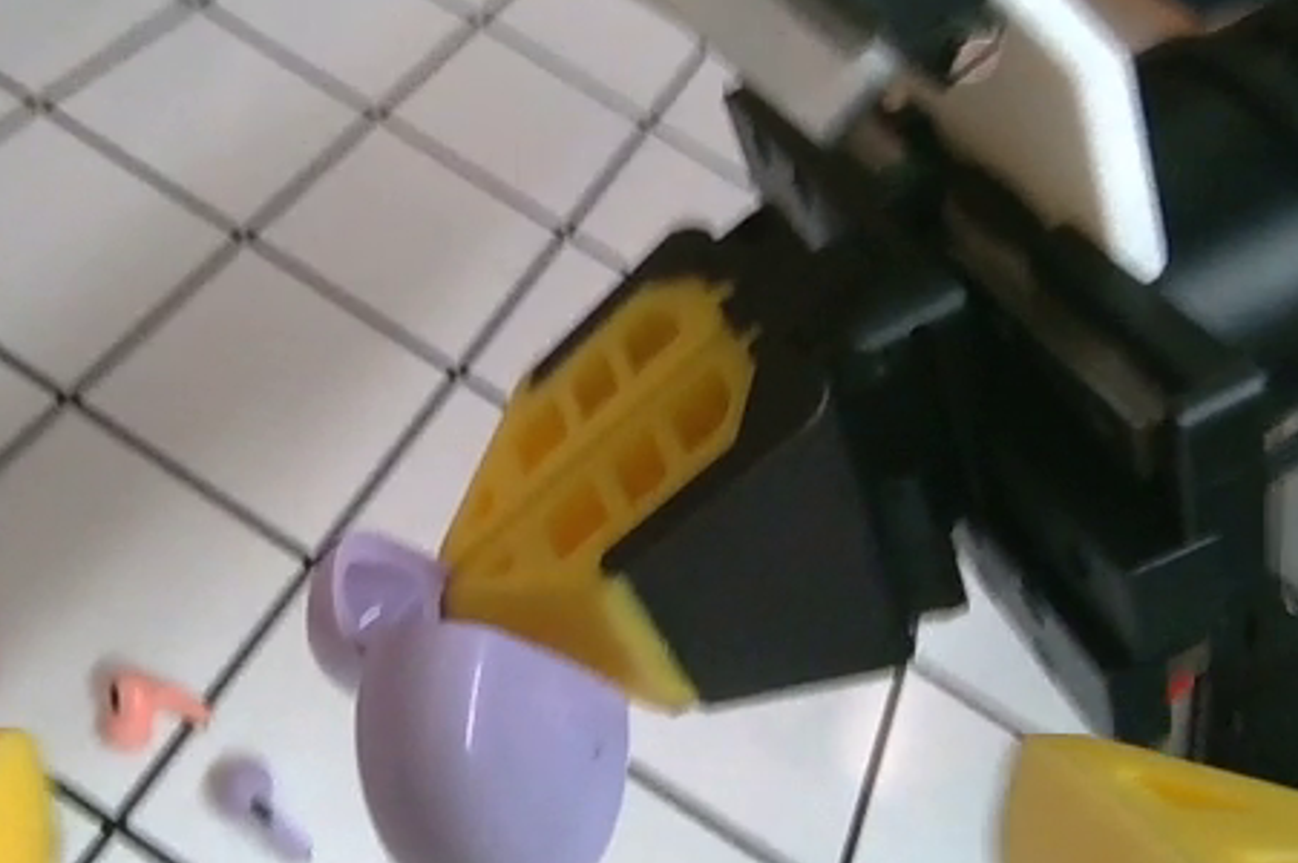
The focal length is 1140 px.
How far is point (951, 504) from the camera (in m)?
0.166
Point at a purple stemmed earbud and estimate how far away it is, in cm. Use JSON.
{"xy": [237, 781], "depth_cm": 32.6}
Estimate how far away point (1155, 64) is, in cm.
16.4
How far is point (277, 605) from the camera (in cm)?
36.3
